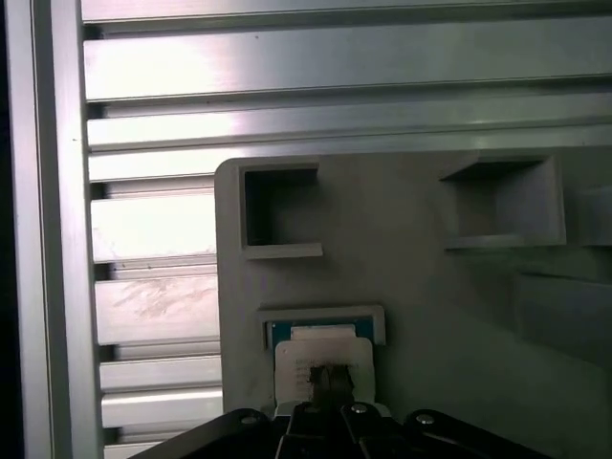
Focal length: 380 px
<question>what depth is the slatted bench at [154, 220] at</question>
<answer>Approx. 186 millimeters</answer>
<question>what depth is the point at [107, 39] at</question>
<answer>Approx. 188 millimeters</answer>
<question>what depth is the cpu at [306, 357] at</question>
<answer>Approx. 162 millimeters</answer>
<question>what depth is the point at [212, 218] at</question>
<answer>Approx. 186 millimeters</answer>
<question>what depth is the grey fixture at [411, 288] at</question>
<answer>Approx. 181 millimeters</answer>
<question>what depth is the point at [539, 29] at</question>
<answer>Approx. 192 millimeters</answer>
